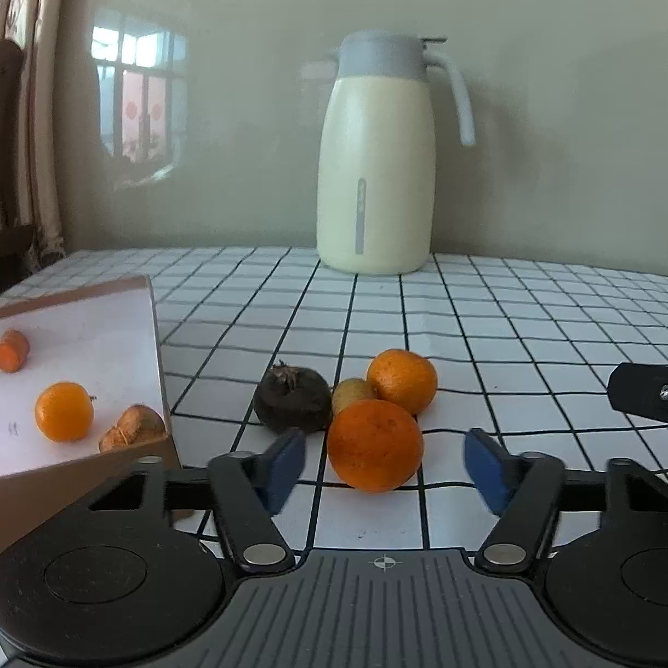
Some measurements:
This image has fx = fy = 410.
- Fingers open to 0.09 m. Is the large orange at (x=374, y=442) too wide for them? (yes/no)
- no
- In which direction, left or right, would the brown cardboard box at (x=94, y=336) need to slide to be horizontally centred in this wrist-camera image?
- right
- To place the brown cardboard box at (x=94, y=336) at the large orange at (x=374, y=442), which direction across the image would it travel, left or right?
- right
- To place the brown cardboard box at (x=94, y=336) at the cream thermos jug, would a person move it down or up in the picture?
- up
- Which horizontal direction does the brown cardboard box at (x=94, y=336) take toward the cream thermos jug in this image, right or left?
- right
